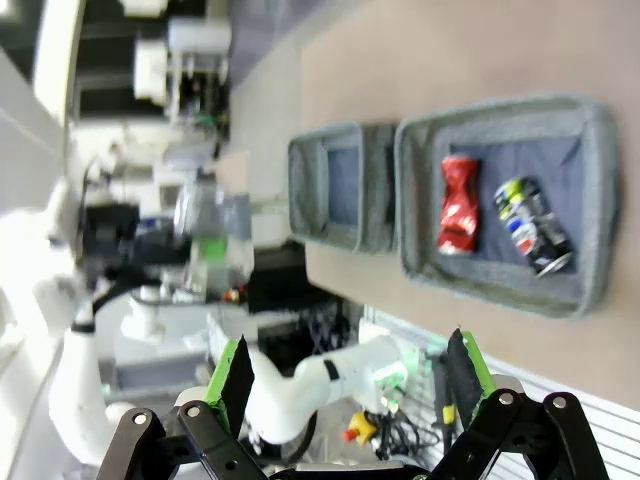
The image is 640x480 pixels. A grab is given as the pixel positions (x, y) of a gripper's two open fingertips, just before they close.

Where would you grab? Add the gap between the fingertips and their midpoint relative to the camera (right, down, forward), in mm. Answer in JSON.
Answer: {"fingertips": [[511, 245], [561, 208]], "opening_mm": 82, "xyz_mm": [251, -25, 371]}

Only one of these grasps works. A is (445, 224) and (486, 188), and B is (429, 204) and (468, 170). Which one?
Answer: A

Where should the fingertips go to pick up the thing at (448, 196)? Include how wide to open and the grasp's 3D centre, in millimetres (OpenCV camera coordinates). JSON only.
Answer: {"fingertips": [[441, 199], [491, 207]], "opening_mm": 88, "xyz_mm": [200, -63, 468]}

